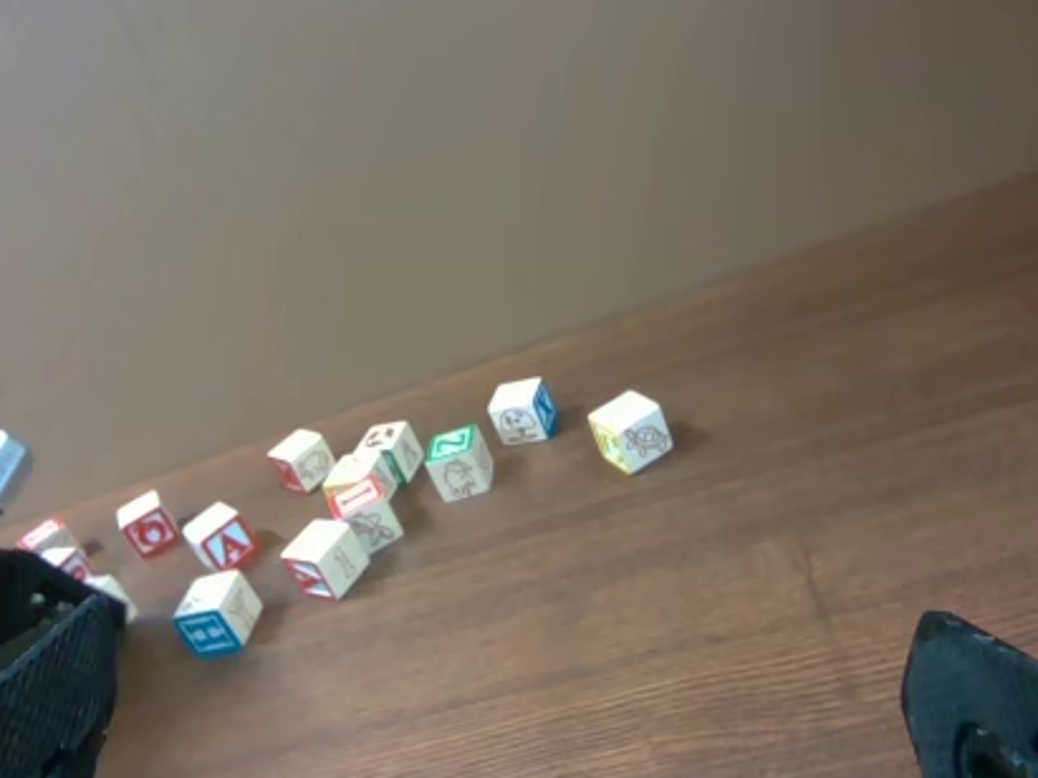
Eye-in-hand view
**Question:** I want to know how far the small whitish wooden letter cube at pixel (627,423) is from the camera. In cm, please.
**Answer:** 44.4 centimeters

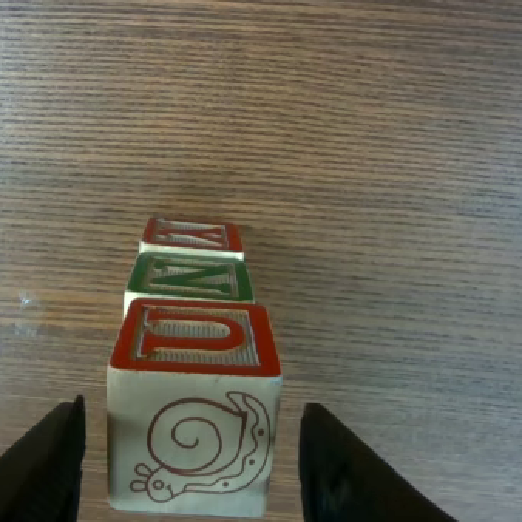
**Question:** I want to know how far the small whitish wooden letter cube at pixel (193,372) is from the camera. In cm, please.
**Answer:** 8.5 centimeters

